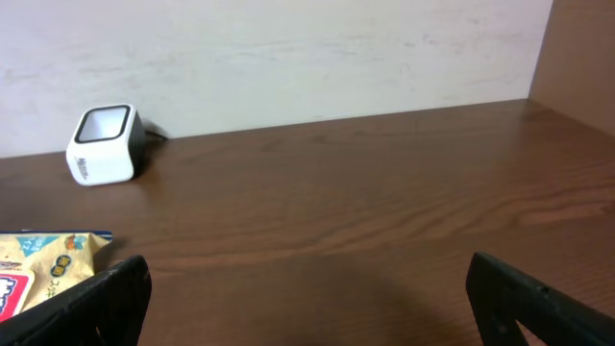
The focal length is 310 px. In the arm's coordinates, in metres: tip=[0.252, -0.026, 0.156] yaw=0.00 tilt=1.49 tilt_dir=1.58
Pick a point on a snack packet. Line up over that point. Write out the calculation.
Snack packet: pixel (39, 269)
Spot straight below the gripper: below the image
Gap right in the image ≈ -0.248 m
Gap up in the image ≈ 0.128 m
Image right, in the arm's axes = (cos(yaw), sin(yaw)) = (cos(0.00), sin(0.00)) = (1.000, 0.000)
Image up, in the arm's axes = (-sin(yaw), cos(yaw)) = (0.000, 1.000)
Move = gap right × image right + gap up × image up = -0.248 × (1.000, 0.000) + 0.128 × (0.000, 1.000) = (-0.248, 0.128) m
Goal = tip + move = (0.252, -0.026) + (-0.248, 0.128) = (0.004, 0.102) m
Distance to move = √((-0.248)² + 0.128²) = 0.279 m
Already lined up (within 0.02 m)? 0.279 ≥ 0.02, so no
